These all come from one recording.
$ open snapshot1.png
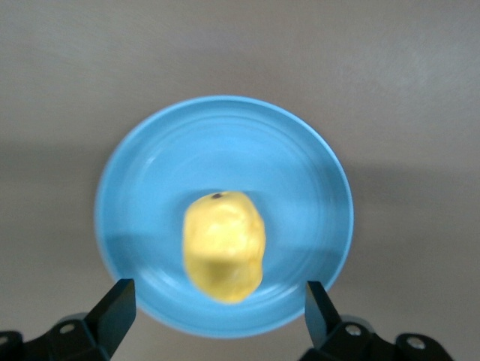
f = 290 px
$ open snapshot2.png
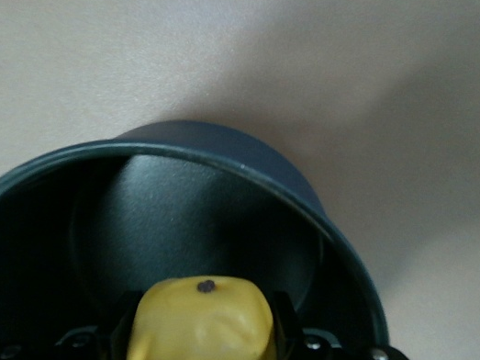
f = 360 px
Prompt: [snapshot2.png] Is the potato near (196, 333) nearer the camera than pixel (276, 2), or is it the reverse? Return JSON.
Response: {"value": "potato near (196, 333)"}

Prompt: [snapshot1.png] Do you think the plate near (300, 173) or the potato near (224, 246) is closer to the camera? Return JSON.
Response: {"value": "potato"}

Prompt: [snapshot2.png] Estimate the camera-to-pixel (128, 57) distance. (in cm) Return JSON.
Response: {"value_cm": 18.5}

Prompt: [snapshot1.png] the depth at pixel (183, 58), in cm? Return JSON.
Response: {"value_cm": 22.0}

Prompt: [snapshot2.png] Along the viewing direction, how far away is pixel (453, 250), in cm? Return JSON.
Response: {"value_cm": 20.2}

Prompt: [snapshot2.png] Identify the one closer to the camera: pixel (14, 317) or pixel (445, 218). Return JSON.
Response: {"value": "pixel (14, 317)"}

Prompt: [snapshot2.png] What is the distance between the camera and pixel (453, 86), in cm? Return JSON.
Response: {"value_cm": 17.7}

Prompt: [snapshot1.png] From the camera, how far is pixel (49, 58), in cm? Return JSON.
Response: {"value_cm": 21.8}

